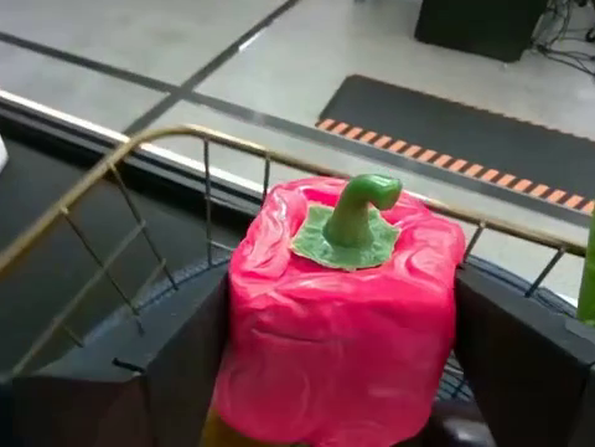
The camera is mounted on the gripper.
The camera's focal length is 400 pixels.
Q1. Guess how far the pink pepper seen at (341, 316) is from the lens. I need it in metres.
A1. approx. 0.087 m

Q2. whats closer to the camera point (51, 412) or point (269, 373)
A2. point (51, 412)

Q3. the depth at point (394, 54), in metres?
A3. approx. 2.261 m

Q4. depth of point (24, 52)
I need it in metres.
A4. approx. 2.140 m

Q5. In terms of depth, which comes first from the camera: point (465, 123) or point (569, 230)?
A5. point (569, 230)

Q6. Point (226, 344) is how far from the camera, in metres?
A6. approx. 0.096 m

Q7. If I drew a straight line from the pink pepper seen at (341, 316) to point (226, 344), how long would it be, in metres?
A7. approx. 0.029 m

